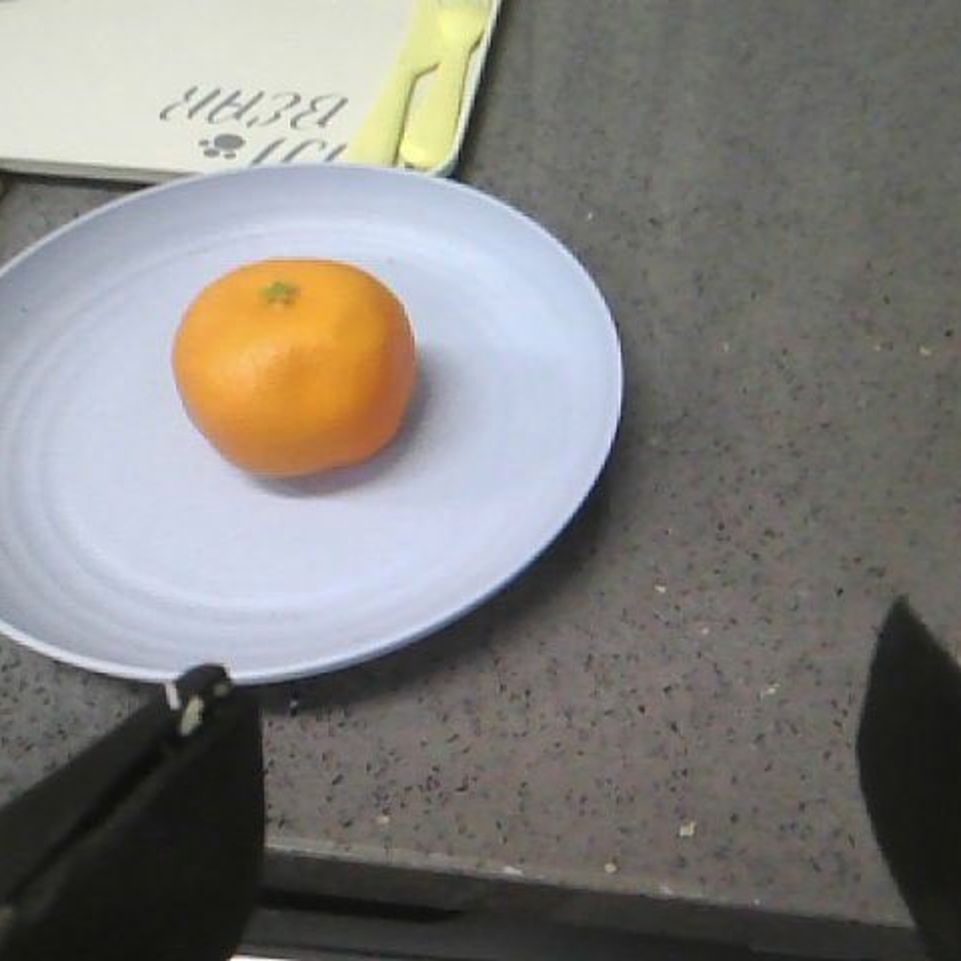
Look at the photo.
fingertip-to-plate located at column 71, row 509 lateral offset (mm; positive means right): -155
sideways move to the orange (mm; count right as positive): -77
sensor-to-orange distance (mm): 298
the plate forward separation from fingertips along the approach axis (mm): 198
